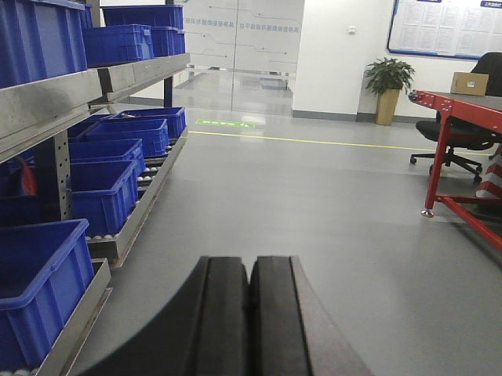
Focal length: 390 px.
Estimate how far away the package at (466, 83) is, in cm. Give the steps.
True size ≈ 24.6 cm
Opposite edges: (452, 82), (486, 85)
Size in the image = √((486 - 452)² + (85 - 82)²) = 34 px
Depth = focal length · true size / size in the image = 390 · 24.6 / 34 = 282.2 cm
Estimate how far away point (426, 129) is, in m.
3.508
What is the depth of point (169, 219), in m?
2.304
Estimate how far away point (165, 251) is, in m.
1.956
